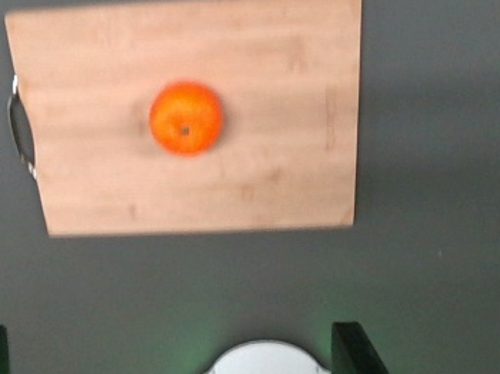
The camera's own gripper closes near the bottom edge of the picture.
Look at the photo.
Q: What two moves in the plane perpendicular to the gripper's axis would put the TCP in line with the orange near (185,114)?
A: left by 0.010 metres; up by 0.065 metres
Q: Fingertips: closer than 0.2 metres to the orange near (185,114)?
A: no
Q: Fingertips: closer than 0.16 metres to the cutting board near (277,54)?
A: no
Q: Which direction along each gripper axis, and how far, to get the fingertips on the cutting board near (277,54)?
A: right by 0.076 metres; up by 0.120 metres; forward by 0.366 metres
